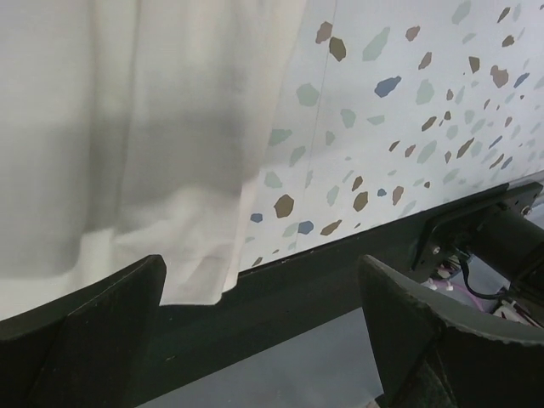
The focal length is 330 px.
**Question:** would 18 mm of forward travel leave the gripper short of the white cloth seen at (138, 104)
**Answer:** Yes.

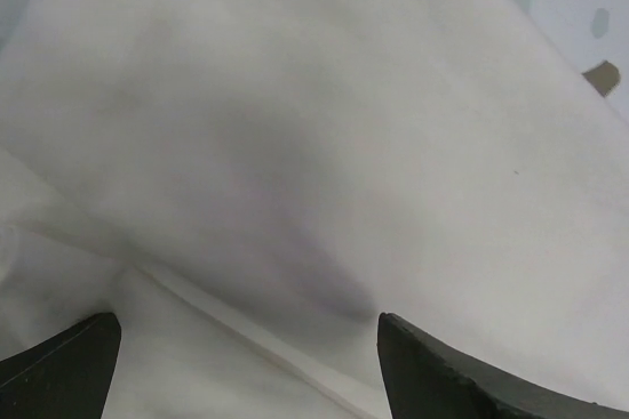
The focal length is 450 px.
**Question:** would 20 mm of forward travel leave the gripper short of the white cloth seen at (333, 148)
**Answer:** Yes.

